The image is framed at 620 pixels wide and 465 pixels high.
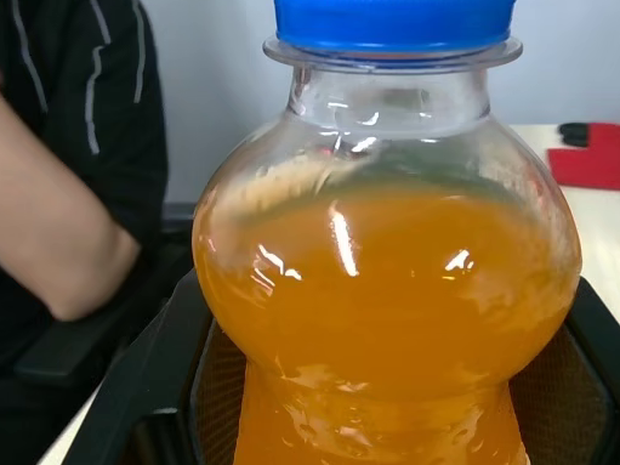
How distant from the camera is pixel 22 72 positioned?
48.1 cm

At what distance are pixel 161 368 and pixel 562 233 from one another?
5.7 cm

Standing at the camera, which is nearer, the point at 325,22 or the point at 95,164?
the point at 325,22

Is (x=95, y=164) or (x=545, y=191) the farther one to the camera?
(x=95, y=164)

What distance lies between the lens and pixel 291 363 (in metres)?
0.064

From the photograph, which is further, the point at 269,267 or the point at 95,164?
the point at 95,164

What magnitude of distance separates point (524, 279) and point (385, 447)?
32 millimetres

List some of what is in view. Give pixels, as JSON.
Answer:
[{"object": "orange soda bottle", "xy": [385, 328]}]

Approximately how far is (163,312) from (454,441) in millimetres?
48

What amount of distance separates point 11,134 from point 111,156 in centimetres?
10.2

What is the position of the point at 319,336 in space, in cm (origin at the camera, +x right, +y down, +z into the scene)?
(0.1, 1.3, 6.1)

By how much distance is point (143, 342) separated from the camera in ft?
0.223

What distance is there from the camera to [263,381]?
0.074 metres

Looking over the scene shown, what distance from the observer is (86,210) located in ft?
1.486

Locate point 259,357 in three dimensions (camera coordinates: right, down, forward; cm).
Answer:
(-0.7, 1.7, 6.7)

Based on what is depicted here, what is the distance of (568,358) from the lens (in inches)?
2.60

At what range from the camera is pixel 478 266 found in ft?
0.196

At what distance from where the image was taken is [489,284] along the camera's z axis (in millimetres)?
60
